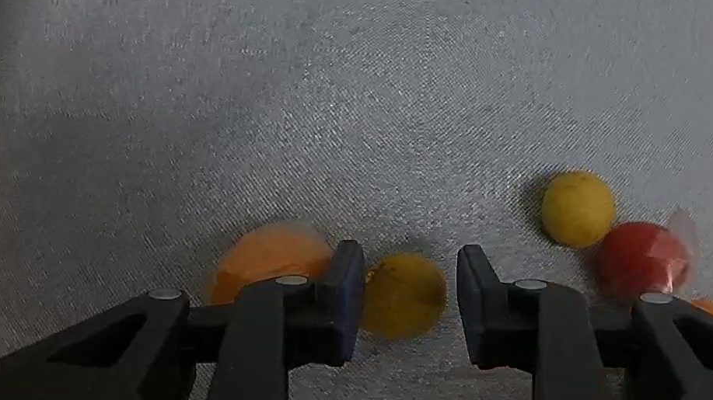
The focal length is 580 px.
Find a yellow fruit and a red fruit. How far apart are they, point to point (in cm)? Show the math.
Yellow fruit: pixel (578, 206), depth: about 18.8 cm
Red fruit: pixel (639, 259), depth: about 18.1 cm
Offset across the image: about 2.7 cm
Depth offset = 18.8 - 18.1 = 0.7 cm
Total distance = sqrt(offset across the image^2 + depth offset^2) = sqrt(2.7^2 + 0.7^2) = 2.8 cm
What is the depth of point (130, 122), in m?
0.191
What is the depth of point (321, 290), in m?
0.109
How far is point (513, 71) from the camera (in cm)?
22.8
